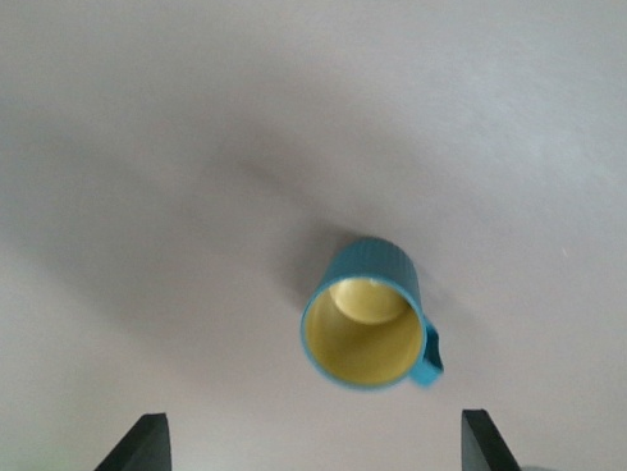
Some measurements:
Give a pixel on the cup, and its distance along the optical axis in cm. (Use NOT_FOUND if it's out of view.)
(x=369, y=312), 39.9 cm
